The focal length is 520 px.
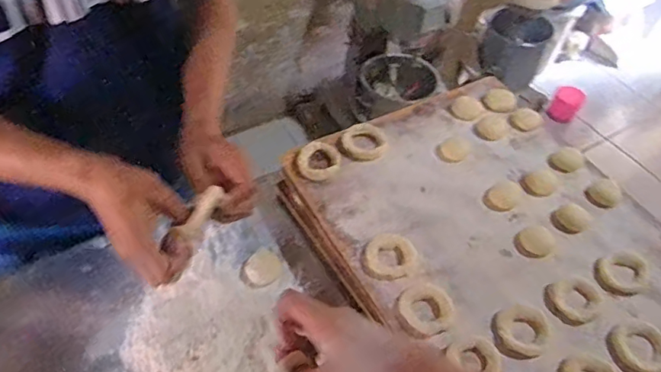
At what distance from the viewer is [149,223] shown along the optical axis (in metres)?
0.55

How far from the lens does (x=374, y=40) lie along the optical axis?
6.662 feet

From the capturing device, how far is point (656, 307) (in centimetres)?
65.4

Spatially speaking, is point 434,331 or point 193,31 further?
point 193,31

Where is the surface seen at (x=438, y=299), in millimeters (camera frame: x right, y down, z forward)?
(131, 138, 639)

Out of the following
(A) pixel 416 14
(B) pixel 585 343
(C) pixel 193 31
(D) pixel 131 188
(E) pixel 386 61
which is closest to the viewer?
(D) pixel 131 188

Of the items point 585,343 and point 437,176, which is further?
point 437,176

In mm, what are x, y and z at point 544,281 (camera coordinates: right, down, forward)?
(271, 121, 669)

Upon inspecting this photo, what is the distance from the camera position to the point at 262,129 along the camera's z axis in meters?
2.29

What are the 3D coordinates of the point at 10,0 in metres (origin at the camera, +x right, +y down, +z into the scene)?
(-0.332, -0.193, 0.539)

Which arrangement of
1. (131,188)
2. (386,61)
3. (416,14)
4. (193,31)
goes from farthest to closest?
(386,61) → (416,14) → (193,31) → (131,188)

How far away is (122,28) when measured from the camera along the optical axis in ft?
2.13

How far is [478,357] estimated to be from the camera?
0.60 m

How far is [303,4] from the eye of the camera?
1990 mm

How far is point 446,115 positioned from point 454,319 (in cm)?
37.5

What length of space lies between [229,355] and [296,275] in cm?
15.1

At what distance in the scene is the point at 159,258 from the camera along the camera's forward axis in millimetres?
538

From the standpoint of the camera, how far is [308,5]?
1986 mm

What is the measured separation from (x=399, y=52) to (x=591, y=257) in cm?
143.9

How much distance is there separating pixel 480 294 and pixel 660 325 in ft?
0.70

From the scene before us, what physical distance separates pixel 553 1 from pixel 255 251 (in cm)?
175.3

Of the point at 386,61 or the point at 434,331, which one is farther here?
the point at 386,61

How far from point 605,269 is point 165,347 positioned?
0.56m
